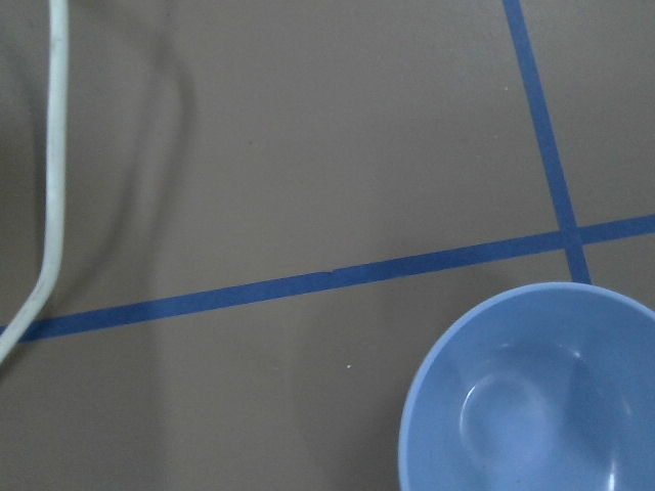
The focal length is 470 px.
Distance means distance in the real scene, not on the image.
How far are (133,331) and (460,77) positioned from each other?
22.7cm

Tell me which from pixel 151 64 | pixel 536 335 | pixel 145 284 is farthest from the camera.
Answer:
pixel 151 64

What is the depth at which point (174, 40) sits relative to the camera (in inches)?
10.67

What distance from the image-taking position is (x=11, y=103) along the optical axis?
26.2cm

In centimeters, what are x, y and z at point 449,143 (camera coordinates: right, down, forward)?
(6.8, -5.8, 26.5)

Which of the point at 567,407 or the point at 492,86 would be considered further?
the point at 492,86

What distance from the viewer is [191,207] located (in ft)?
0.837

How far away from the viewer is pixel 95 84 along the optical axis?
265 millimetres

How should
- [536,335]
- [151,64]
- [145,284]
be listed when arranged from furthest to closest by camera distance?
1. [151,64]
2. [145,284]
3. [536,335]

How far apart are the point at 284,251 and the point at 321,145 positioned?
62 millimetres

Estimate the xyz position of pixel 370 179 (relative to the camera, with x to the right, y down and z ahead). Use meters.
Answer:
(0.024, -0.037, 0.260)

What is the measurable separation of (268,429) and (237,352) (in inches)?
1.61

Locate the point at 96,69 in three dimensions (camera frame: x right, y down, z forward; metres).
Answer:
(-0.130, -0.100, 0.266)

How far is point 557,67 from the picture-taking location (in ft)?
0.902

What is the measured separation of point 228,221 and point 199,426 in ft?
0.345

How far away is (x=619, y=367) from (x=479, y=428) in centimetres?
7.0

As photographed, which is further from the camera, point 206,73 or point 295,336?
point 206,73

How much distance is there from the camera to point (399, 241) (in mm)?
255

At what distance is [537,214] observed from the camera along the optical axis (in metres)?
0.259

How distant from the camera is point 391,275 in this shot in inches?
9.92

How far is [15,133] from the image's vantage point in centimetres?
25.9

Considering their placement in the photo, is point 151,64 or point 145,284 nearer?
point 145,284
